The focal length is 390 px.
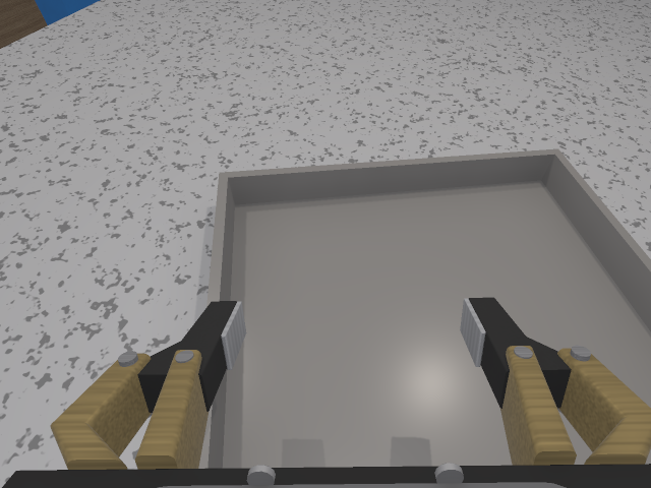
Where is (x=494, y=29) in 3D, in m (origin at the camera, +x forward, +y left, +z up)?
(0.450, -0.202, 0.255)

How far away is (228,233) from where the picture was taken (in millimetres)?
220

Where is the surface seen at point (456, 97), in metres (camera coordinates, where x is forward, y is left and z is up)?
(0.349, -0.120, 0.135)

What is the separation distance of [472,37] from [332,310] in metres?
0.396

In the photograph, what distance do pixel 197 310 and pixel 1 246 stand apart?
0.130 metres

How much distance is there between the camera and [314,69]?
0.382 metres

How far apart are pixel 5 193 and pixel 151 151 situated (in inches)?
3.63

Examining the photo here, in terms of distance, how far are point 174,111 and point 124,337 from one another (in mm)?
208

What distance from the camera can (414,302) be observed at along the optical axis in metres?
0.204

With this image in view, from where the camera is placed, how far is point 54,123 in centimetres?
32.0

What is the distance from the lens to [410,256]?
225 mm

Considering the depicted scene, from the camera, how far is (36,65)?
15.12 inches

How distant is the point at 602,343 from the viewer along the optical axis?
0.187 meters

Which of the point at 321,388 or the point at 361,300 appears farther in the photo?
the point at 361,300

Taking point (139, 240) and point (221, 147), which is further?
point (221, 147)

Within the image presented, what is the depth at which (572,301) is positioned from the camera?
0.203m

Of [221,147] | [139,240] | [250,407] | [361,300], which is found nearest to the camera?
[250,407]
